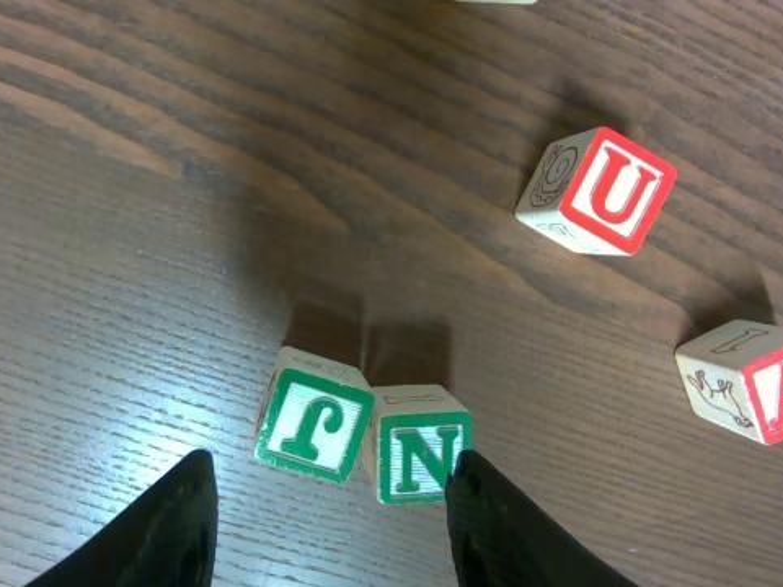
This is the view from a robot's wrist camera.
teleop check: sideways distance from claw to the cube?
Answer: 14 centimeters to the right
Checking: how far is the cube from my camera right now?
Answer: 17 centimeters
